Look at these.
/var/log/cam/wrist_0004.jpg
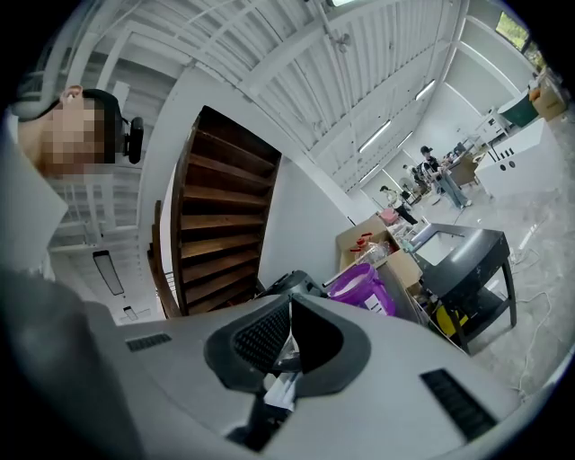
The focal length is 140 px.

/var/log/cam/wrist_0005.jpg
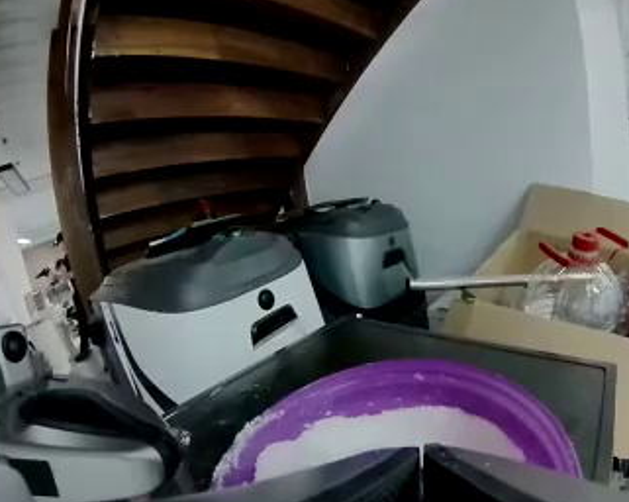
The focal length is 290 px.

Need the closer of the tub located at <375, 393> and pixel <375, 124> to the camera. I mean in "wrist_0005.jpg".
The tub located at <375, 393>.

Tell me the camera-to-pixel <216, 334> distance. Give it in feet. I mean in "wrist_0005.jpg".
2.2 feet.

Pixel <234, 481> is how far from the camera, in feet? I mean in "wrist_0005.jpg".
0.4 feet.

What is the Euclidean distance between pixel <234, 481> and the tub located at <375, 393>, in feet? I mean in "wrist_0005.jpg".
0.3 feet.

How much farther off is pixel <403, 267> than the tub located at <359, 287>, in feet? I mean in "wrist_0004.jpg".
1.3 feet.

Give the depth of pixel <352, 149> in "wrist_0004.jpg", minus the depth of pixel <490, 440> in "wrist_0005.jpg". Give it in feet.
9.9 feet.

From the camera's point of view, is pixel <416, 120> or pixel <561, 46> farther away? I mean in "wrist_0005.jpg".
Pixel <416, 120>.

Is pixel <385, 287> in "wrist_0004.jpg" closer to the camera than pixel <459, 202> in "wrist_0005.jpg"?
Yes.

